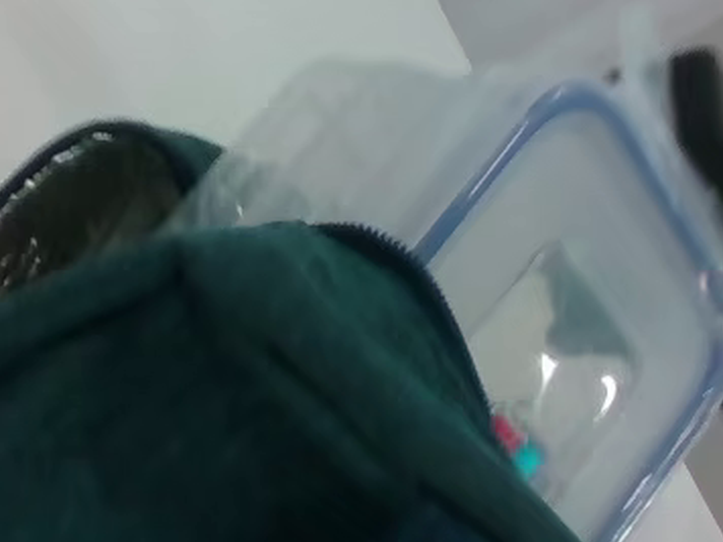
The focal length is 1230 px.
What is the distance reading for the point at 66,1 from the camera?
483 millimetres

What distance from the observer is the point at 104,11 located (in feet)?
1.651

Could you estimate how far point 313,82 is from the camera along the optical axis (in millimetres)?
630

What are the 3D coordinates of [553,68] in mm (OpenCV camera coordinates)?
(203, -217, 1358)

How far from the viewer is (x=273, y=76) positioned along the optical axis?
603 millimetres

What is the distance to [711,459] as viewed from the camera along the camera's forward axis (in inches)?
61.88

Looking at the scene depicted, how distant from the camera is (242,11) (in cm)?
60.8

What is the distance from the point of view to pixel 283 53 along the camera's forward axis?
62.3 cm

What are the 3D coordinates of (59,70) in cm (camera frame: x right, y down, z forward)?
(-11.2, -7.5, 45.8)

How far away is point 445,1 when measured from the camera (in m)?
1.003

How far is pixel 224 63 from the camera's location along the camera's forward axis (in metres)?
0.567

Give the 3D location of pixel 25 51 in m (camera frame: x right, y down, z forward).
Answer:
(-0.122, -0.080, 0.445)
